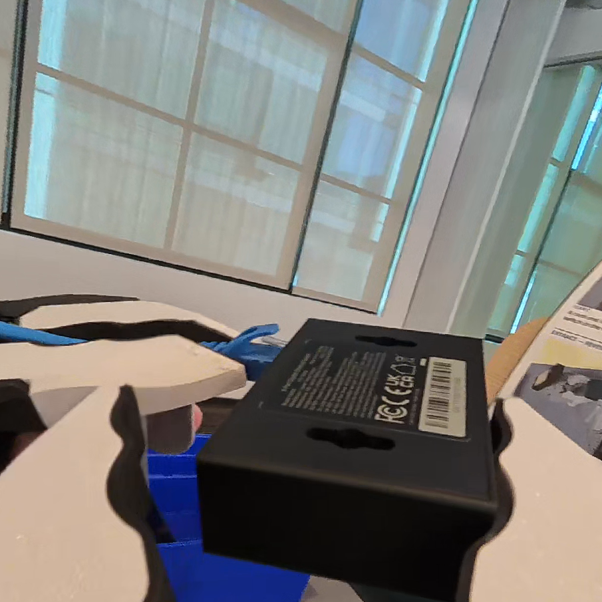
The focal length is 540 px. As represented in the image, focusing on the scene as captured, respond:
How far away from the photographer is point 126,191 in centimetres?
294.7

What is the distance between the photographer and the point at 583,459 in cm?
9.4

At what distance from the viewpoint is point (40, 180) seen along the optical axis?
9.037 feet

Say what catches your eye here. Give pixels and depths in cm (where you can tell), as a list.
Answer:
- black switch (356, 436): 10.4 cm
- plug (258, 346)

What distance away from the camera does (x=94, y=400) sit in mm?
113

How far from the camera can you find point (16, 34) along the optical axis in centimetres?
265.3

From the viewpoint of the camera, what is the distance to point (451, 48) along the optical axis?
3.72 meters

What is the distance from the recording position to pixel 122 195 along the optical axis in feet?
9.65

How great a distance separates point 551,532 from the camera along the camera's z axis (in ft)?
0.25
